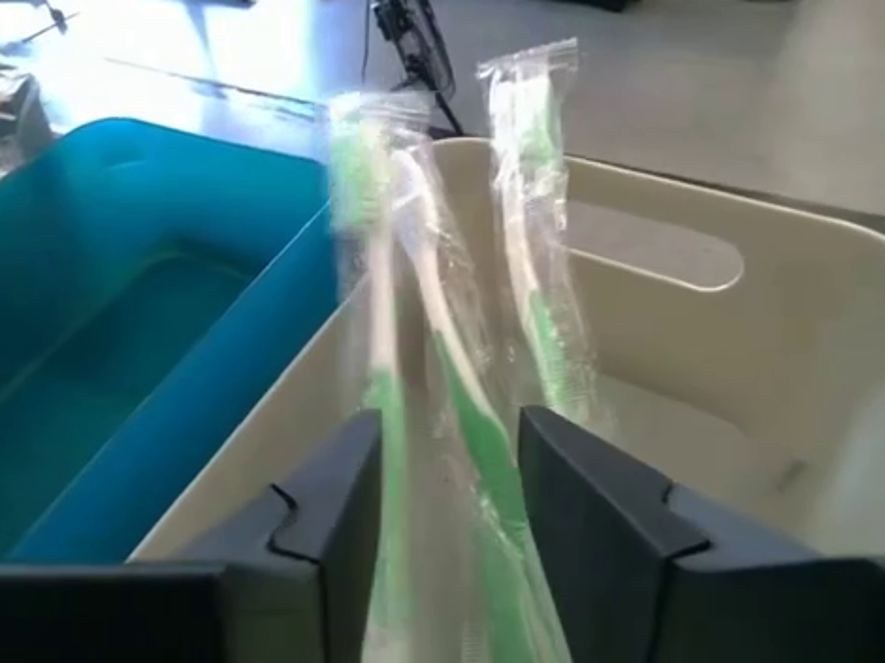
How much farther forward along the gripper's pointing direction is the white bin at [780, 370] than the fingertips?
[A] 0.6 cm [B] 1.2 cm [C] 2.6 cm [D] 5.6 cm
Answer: [D]
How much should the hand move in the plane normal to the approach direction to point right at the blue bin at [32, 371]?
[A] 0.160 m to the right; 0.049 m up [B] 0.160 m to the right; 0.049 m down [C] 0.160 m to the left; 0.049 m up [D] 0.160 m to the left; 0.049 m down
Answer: [D]
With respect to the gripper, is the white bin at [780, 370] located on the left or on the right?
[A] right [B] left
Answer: [A]
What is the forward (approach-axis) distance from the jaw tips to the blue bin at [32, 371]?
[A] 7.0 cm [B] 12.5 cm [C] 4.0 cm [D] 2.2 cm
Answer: [B]
